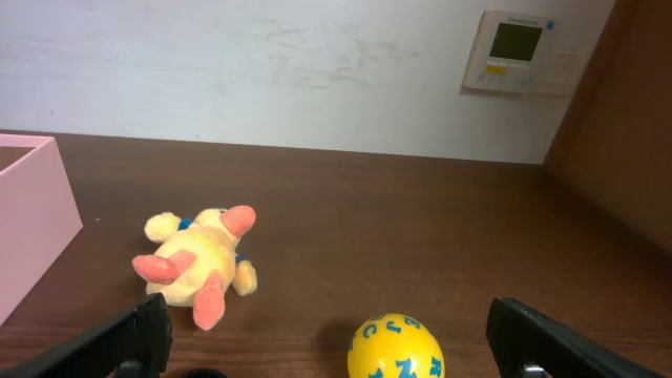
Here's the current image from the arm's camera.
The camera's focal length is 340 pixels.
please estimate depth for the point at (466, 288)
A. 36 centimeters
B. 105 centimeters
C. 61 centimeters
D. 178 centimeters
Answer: A
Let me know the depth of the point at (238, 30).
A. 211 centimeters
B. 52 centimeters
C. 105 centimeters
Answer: B
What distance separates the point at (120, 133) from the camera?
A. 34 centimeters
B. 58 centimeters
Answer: B
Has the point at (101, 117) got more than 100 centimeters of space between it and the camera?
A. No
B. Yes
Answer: A
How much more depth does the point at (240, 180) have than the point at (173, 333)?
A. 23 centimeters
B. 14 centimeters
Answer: A
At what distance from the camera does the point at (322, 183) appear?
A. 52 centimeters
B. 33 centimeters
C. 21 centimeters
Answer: A
